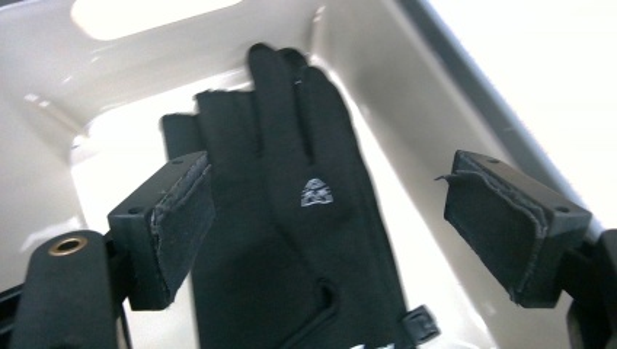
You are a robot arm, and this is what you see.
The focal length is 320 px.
(1) Work out how far point (338,166) is from the camera's viewpoint. Answer in centimetres.
Solution: Its depth is about 18.7 cm.
(2) Work out how far point (534,109) is from the camera's viewpoint. Answer in centimetres.
Solution: Its depth is about 23.5 cm.
(3) Work out how far point (85,213) is from the camera's viewpoint. Answer in centimetres.
Solution: Its depth is about 17.1 cm.
